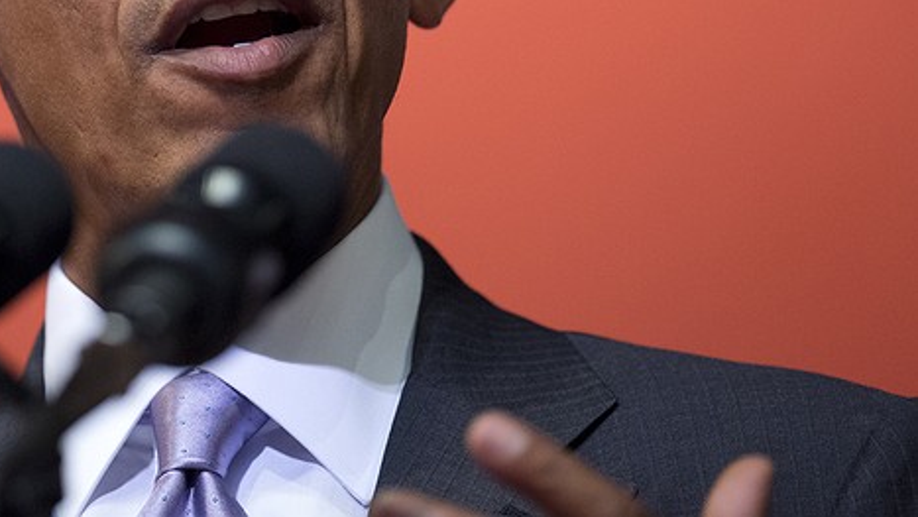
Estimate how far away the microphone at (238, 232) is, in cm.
215.7
